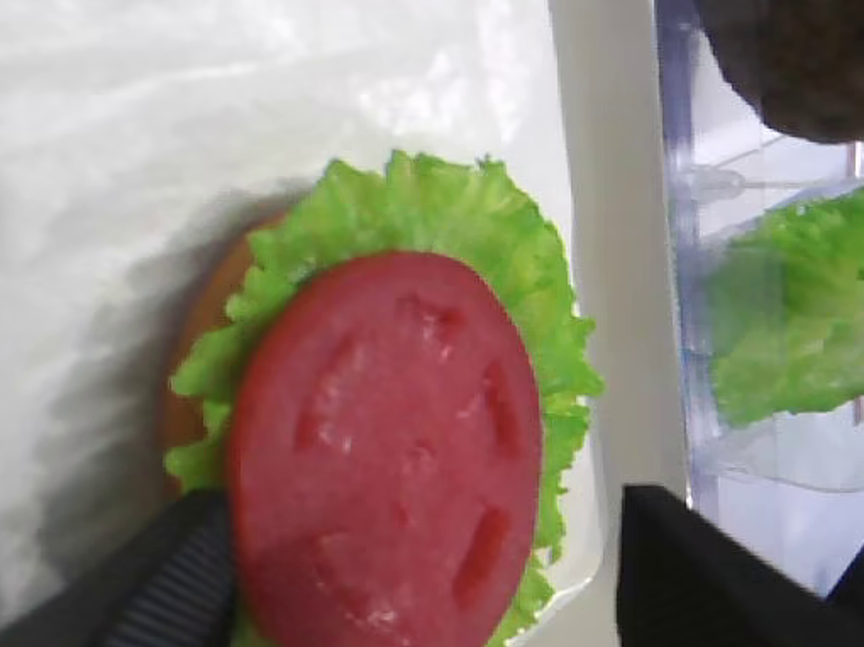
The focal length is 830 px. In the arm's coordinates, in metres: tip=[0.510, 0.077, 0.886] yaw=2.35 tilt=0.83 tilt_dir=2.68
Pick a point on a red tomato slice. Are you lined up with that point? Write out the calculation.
Red tomato slice: at (383, 468)
Spot straight below the gripper: (311, 506)
Offset right in the image: about 0.017 m
Offset up in the image: about 0.003 m
Image right, in the arm's axes = (cos(yaw), sin(yaw)) = (cos(2.35), sin(2.35)) = (-0.703, 0.711)
Image up, in the arm's axes = (-sin(yaw), cos(yaw)) = (-0.711, -0.703)
Move = offset right * image right + offset up * image up = 0.017 * (-0.703, 0.711) + 0.003 * (-0.711, -0.703) = (-0.014, 0.010) m
Target = tip + move = (0.510, 0.077) + (-0.014, 0.010) = (0.496, 0.087) m
Distance to move = sqrt((-0.014)^2 + 0.010^2) = 0.017 m
Lined up (within 0.02 m)? 0.017 < 0.02, so yes
